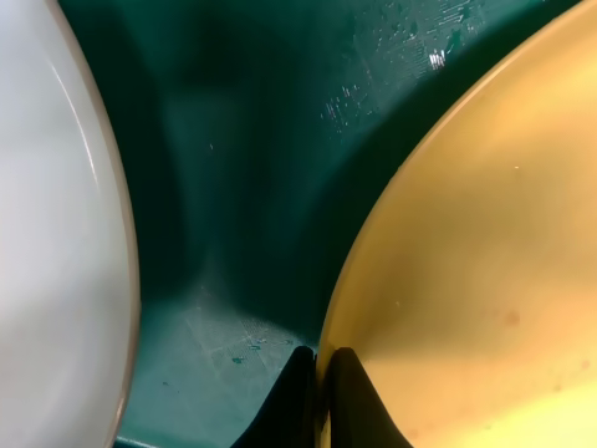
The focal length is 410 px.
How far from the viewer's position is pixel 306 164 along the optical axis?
89mm

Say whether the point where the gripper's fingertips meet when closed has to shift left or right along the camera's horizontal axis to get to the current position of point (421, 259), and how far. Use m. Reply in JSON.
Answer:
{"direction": "right", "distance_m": 0.023}

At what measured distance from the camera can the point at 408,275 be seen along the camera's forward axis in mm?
92

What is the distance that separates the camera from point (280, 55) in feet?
0.268

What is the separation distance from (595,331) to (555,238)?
0.029 metres

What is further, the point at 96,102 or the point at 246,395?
the point at 246,395

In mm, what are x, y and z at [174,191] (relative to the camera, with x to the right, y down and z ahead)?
(-27, -7, 91)

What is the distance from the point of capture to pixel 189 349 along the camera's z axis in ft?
0.343

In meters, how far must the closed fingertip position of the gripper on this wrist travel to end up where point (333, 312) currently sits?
0.013

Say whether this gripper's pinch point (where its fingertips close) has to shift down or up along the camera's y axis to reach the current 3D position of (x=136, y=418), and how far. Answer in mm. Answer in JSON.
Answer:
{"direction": "down", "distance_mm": 20}

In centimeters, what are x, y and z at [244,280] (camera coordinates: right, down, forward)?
(-1.3, 1.4, 9.8)

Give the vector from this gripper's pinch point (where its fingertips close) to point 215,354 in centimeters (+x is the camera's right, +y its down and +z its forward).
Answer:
(-2.6, -0.1, 1.0)

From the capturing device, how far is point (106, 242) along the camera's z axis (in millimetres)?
89

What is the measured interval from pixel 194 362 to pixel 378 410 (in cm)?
5.8

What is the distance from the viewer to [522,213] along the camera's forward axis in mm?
87

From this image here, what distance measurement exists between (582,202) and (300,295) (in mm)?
68

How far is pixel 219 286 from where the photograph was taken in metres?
0.098

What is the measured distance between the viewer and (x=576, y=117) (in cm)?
8.1

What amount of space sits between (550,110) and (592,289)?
0.148ft

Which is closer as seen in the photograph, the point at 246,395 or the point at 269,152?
the point at 269,152

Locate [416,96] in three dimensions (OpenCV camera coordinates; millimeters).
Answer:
(25, -27, 83)

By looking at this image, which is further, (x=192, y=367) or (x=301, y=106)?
(x=192, y=367)

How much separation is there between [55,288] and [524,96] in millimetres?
107

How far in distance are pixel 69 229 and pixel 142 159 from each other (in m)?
0.021

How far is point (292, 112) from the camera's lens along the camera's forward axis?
8.5 cm
